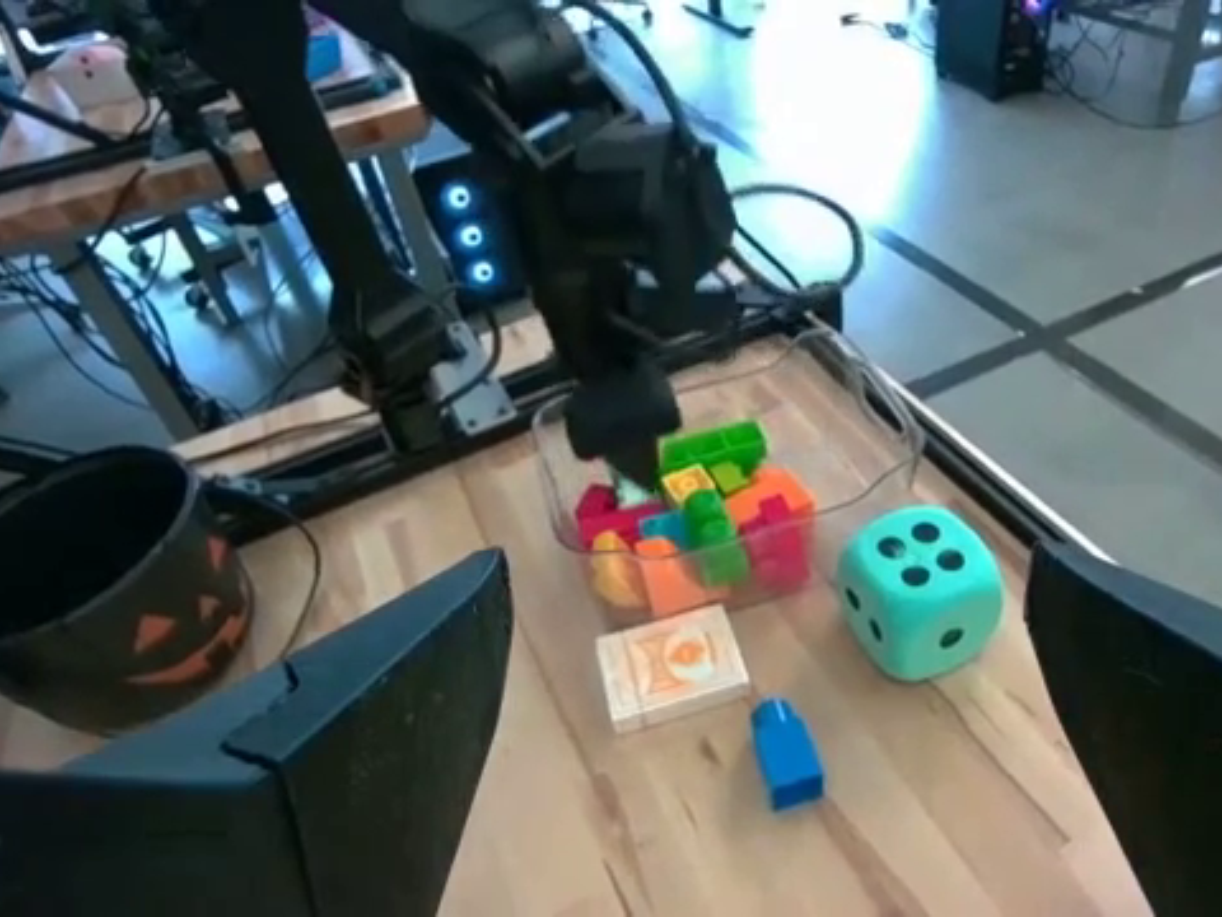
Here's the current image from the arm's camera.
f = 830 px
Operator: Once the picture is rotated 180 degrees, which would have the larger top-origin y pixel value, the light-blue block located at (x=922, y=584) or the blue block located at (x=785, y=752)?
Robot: the light-blue block
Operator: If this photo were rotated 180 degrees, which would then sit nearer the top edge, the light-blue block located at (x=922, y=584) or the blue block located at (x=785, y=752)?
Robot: the blue block
